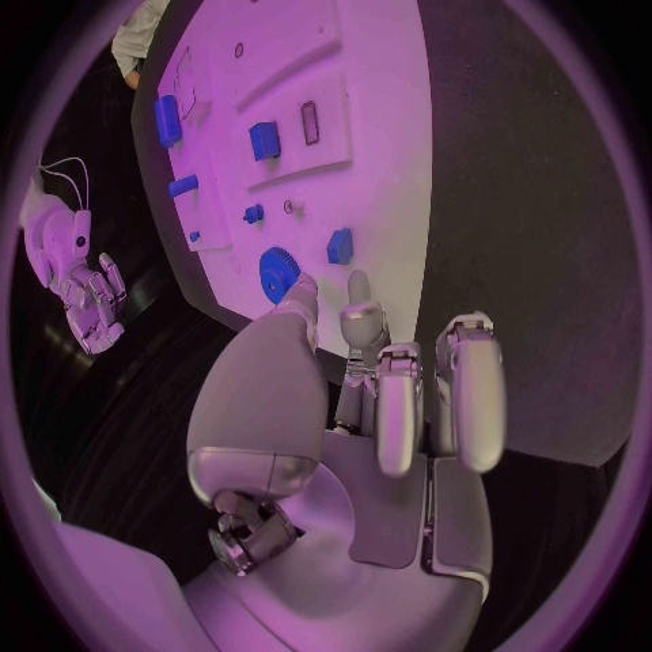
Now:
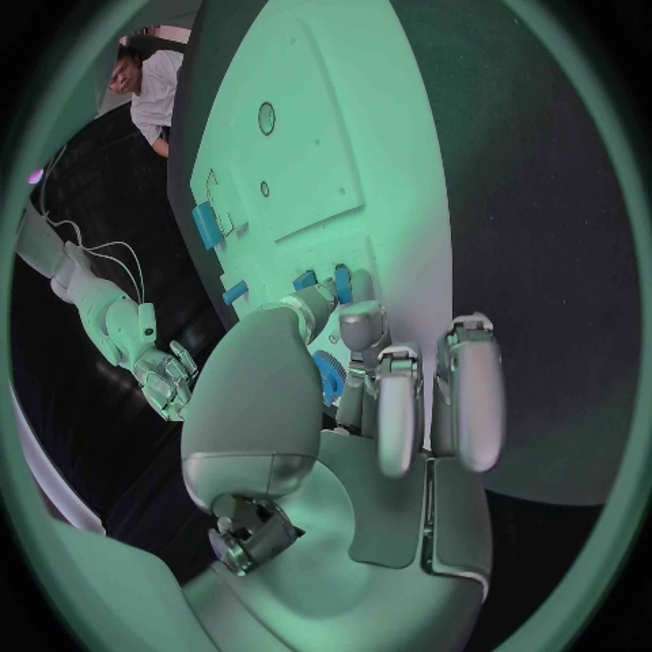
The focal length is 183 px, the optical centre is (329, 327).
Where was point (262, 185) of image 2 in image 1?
[237, 47]
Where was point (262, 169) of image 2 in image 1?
[242, 31]
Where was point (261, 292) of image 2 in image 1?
[212, 186]
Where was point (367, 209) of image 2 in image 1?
[345, 49]
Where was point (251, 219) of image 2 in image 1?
[217, 95]
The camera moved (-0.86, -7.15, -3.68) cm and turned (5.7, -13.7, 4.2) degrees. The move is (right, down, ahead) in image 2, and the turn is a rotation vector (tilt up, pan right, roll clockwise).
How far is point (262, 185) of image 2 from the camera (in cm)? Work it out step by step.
Same point in image 1: (237, 47)
Lens distortion: too large to triangulate
Depth ≈ 14.3 cm
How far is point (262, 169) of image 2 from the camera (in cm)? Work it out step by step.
Same point in image 1: (242, 31)
Lens distortion: too large to triangulate
Depth ≈ 13.4 cm
